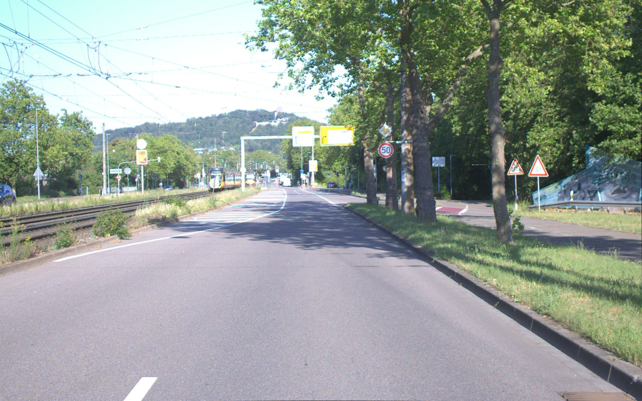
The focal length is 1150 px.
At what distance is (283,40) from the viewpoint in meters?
49.5

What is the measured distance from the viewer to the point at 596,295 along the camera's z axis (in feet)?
42.6

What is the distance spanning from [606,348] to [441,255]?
12.4m

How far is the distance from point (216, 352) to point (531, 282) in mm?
6121

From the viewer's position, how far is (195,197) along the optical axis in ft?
158

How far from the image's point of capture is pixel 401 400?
8.13m

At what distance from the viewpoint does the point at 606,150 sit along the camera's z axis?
204 ft

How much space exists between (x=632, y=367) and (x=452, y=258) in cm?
1179

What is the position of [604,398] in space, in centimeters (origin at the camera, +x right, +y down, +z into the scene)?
(206, 145, 828)

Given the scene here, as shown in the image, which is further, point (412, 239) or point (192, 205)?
point (192, 205)

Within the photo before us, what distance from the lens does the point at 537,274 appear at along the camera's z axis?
16092mm

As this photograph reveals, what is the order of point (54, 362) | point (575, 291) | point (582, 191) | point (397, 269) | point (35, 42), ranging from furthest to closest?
point (582, 191), point (35, 42), point (397, 269), point (575, 291), point (54, 362)

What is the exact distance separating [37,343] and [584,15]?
29.0m

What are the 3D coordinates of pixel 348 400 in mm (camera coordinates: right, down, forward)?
(211, 1432, 8106)

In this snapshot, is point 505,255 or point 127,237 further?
point 127,237

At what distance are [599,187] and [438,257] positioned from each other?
45696mm

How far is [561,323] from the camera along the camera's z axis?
1143 cm

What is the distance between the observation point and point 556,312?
1179 centimetres

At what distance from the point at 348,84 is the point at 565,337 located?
173 ft

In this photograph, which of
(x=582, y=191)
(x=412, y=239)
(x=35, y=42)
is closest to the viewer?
(x=412, y=239)

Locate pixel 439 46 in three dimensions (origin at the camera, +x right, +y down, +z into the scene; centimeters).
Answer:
(370, -454, 3505)

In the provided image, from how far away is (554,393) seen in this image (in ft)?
27.7
